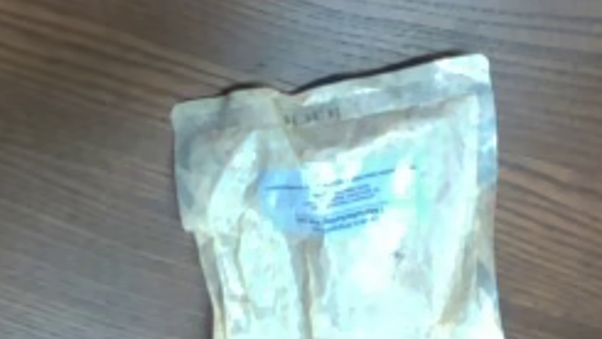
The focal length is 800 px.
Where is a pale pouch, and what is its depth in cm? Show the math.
Pixel: (337, 175)
Edges: (214, 312), (494, 279)
Size in pixels = sqrt((494 - 214)**2 + (312 - 279)**2) = 282 px
Real size ~ 13.6 cm
Depth = focal length * real size / size in pixels = 800 * 13.6 / 282 = 38.6 cm
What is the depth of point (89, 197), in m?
0.378
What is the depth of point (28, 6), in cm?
36.5
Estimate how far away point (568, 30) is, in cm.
38.7
